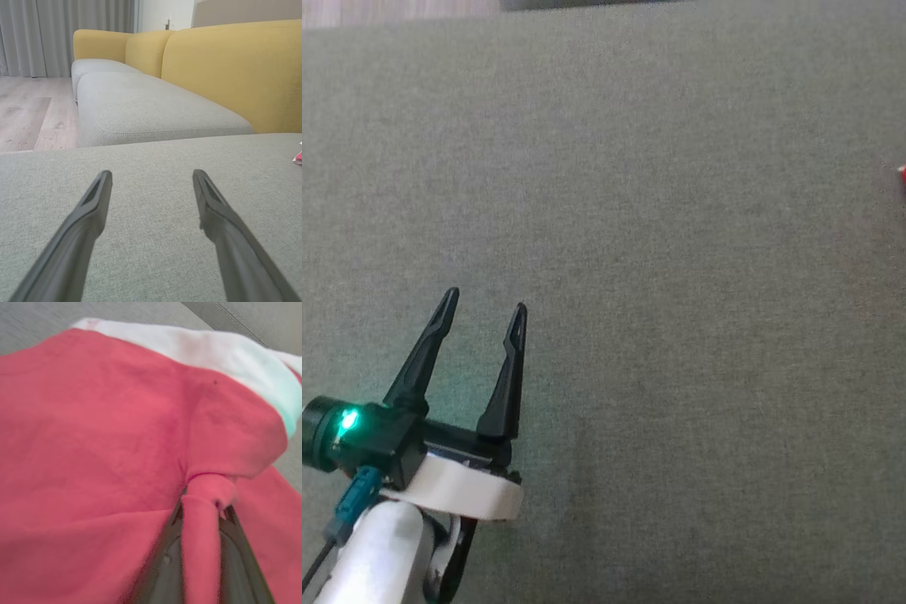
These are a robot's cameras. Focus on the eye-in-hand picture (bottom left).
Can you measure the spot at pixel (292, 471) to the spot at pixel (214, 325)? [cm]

About 27.4cm

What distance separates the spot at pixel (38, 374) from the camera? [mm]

About 162mm

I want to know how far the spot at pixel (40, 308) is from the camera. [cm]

About 19.8cm

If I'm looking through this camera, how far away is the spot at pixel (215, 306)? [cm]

About 36.8cm

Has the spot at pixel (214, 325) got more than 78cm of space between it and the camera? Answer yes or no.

No

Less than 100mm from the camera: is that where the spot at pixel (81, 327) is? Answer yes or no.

No

